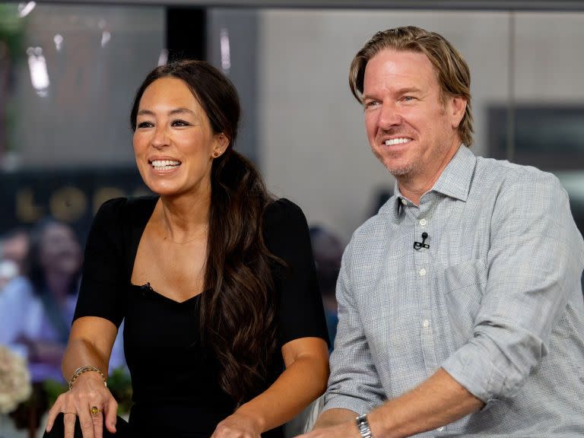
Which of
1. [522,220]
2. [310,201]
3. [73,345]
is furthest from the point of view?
[310,201]

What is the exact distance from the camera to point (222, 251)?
4.67 metres

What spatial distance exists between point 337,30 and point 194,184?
403 centimetres

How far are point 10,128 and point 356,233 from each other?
14.6ft

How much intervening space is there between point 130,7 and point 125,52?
0.21 metres

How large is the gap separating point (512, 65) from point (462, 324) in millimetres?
4855

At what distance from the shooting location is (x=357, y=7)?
8.26 metres

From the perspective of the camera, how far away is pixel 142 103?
15.6ft

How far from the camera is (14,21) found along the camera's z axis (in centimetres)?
872

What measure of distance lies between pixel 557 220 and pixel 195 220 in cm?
133

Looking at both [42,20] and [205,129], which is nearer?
[205,129]

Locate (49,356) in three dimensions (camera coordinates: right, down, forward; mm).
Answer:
(-1116, 631, 8746)

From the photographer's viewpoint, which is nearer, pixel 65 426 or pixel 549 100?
pixel 65 426

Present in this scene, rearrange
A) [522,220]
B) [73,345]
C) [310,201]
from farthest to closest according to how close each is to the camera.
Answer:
[310,201] → [73,345] → [522,220]

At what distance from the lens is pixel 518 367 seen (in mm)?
3553

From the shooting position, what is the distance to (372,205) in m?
8.74

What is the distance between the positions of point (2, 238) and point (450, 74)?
4.88 metres

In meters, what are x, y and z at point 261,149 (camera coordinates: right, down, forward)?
(-0.14, -0.32, 8.70)

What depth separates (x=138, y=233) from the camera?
4.95m

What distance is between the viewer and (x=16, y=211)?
28.8 feet

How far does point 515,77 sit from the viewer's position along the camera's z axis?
866 centimetres

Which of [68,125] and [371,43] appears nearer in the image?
[371,43]

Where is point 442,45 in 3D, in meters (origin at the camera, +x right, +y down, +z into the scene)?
(0.33, -0.38, 4.21)
